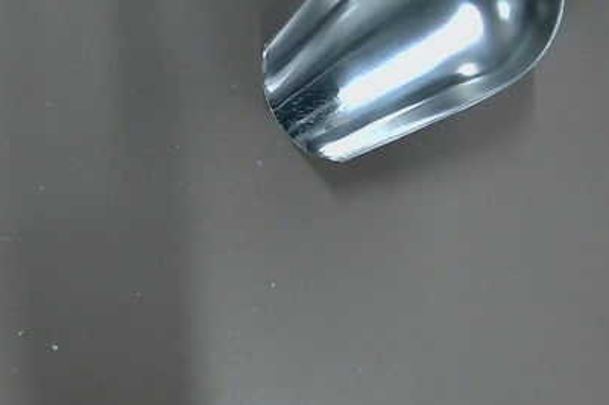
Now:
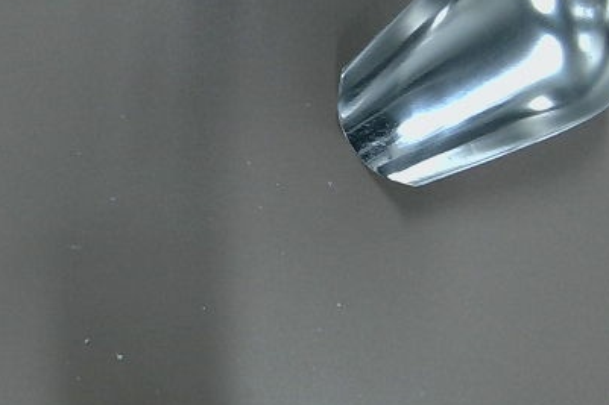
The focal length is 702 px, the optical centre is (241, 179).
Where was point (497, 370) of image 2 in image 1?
[434, 341]
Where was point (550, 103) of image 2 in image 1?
[475, 70]
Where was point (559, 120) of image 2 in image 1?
[485, 86]
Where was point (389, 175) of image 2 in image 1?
[316, 151]
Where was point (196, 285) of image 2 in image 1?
[130, 271]
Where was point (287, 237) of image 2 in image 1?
[220, 218]
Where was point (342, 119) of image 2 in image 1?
[268, 95]
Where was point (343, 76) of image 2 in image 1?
[267, 52]
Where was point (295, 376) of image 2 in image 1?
[233, 358]
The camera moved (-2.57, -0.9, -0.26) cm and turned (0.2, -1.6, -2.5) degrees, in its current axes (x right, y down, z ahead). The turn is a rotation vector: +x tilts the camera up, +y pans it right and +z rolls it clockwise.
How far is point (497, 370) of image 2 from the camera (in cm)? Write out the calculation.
In image 1: (434, 341)
Lens distortion: small
Without the rotation = (434, 341) rotated by (-0.2, 1.6, 2.5) degrees = (448, 354)
Parallax in x = 448 - 497 = -49 px
Pixels from centre = 448 - 241 = 207 px
Depth = (focal length * move right - pixels from centre * move ahead) / parallax = (702 * (-2.57) - 207 * (-0.26)) / (-49) = (-1804.14 - (-53.82)) / (-49) = -1750.32 / (-49) = 35.7 cm
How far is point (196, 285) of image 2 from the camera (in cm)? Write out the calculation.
In image 1: (130, 271)
Lens distortion: small
Without the rotation = (130, 271) rotated by (-0.2, 1.6, 2.5) degrees = (146, 269)
Parallax in x = 146 - 196 = -50 px
Pixels from centre = 146 - 241 = -95 px
Depth = (focal length * move right - pixels from centre * move ahead) / parallax = (702 * (-2.57) - (-95) * (-0.26)) / (-50) = (-1804.14 - 24.7) / (-50) = -1828.84 / (-50) = 36.6 cm
